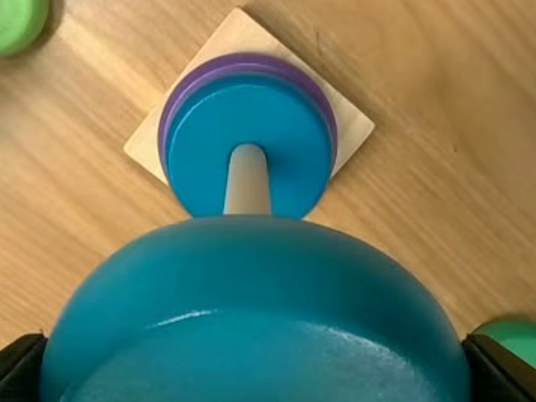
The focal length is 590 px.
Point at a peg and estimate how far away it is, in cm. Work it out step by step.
Location: (247, 182)
Edges: (228, 179), (268, 179)
Apparent size = 268 - 228 = 40 px
Physical size ~ 1.3 cm
Depth = focal length * physical size / apparent size = 590 * 1.3 / 40 = 19.2 cm
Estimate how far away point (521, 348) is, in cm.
29.6
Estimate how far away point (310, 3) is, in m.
0.27
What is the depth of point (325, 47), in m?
0.28
